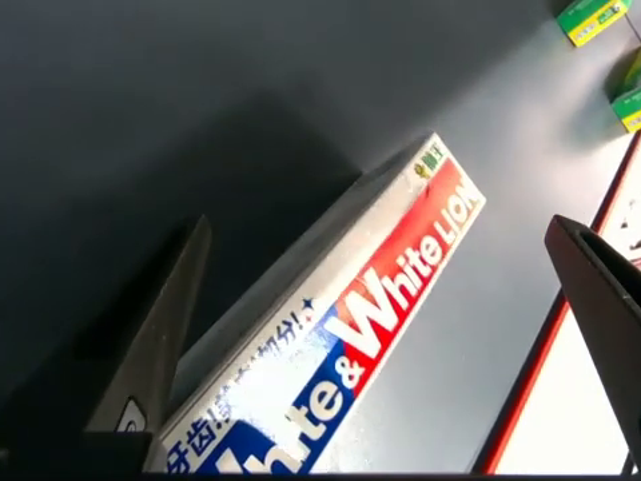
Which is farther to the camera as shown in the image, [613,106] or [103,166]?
[613,106]

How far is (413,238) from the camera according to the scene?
13.8 cm

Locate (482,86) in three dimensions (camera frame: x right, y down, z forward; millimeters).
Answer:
(104, -98, 271)

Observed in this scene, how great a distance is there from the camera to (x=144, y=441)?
0.208ft

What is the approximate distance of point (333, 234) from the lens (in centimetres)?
13.3

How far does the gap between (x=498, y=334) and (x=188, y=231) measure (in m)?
0.161

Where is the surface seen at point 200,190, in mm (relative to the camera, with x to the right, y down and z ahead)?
(-43, -18, 160)

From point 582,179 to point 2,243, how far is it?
328mm

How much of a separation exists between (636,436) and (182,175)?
0.492 ft

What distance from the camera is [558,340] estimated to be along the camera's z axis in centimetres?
22.7

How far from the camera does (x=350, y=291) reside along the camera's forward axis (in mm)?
122

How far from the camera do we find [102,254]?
13.8 cm

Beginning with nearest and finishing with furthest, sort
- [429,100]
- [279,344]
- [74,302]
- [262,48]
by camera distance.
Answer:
[279,344] < [74,302] < [262,48] < [429,100]

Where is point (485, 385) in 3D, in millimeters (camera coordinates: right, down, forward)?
(76, 67, 192)

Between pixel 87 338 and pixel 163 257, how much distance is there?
27 millimetres

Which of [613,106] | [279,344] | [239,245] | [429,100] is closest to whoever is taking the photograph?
[279,344]

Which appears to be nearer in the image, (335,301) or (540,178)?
(335,301)

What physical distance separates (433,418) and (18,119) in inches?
7.15

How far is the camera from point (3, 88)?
0.458 ft

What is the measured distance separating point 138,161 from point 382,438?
0.134m

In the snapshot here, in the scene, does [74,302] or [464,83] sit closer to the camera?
[74,302]

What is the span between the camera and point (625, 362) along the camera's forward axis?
85mm

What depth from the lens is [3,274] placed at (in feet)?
0.410
